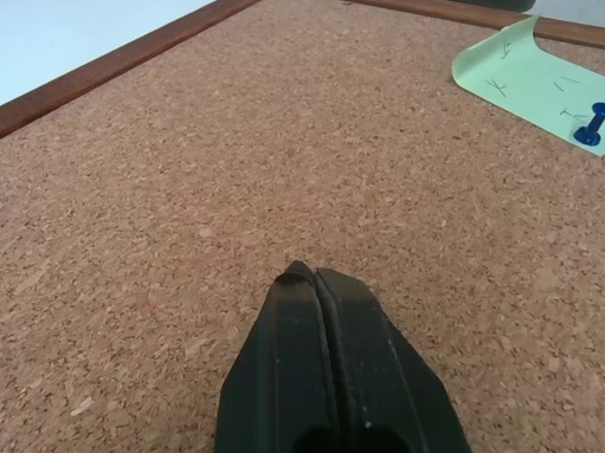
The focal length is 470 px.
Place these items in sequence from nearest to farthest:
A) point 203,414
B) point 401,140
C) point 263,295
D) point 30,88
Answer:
1. point 203,414
2. point 263,295
3. point 401,140
4. point 30,88

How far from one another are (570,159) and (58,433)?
15.7 cm

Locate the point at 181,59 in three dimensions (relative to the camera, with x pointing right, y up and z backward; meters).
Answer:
(-0.054, 0.074, -0.207)

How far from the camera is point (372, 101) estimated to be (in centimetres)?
17.6

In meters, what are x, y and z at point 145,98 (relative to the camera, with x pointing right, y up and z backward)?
(-0.062, 0.050, -0.182)

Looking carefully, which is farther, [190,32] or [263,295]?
[190,32]

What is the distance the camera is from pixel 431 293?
0.111 metres

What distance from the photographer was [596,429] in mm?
88

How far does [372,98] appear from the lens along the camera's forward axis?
0.177 meters

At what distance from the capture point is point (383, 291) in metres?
0.112

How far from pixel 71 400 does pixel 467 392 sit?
81mm

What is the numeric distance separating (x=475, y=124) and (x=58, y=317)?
141 mm

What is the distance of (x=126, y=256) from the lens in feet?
0.395

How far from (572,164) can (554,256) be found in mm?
42

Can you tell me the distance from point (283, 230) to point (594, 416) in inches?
3.13

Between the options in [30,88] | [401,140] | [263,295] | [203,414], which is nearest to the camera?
[203,414]

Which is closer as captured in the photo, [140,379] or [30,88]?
[140,379]

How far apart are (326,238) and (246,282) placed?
0.025 metres

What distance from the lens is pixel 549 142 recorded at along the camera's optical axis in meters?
0.155

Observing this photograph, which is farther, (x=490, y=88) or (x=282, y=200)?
(x=490, y=88)

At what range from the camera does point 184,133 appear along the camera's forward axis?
0.534 ft

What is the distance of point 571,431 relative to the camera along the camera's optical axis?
0.289 feet

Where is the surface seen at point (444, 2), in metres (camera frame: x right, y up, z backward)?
(0.071, 0.113, -0.241)
